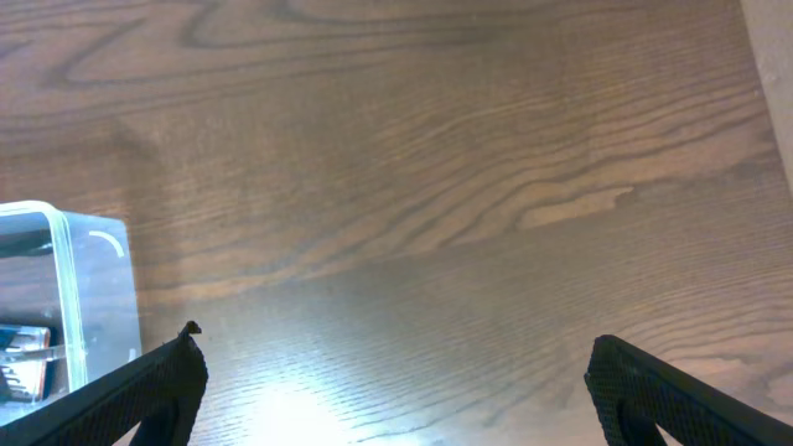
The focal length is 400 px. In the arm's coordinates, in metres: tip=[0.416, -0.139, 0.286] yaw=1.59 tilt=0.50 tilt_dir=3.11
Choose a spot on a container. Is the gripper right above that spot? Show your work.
Container: pixel (67, 283)
Where the gripper would land: (386, 278)
Error right in the picture ~ -0.234 m
Error up in the picture ~ 0.002 m
Picture right, in the arm's axes = (cos(yaw), sin(yaw)) = (cos(1.59), sin(1.59)) = (-0.019, 1.000)
Picture up, in the arm's axes = (-sin(yaw), cos(yaw)) = (-1.000, -0.019)
Move = error right * picture right + error up * picture up = -0.234 * (-0.019, 1.000) + 0.002 * (-1.000, -0.019) = (0.002, -0.234) m
Goal = tip + move = (0.416, -0.139) + (0.002, -0.234) = (0.418, -0.373) m
Distance to move = sqrt(0.002**2 + (-0.234)**2) = 0.234 m
Lined up (within 0.02 m)? 0.234 >= 0.02, so no
